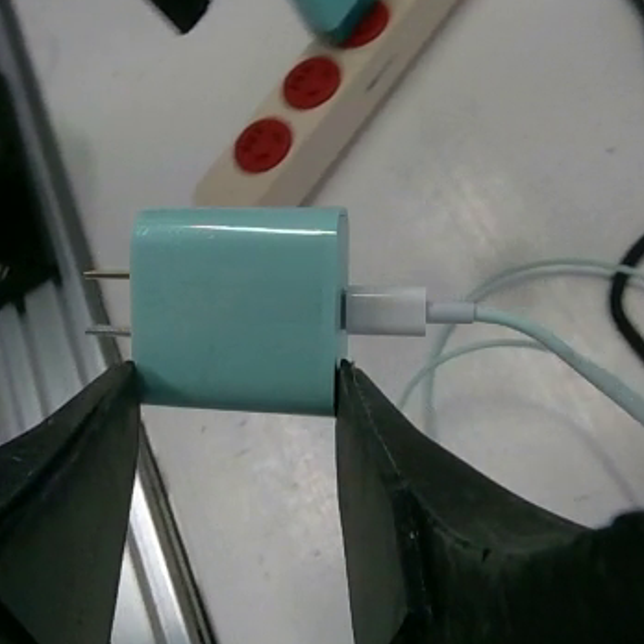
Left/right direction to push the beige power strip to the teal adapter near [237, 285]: left.
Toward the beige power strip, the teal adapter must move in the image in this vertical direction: up.
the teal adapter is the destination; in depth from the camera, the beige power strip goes closer
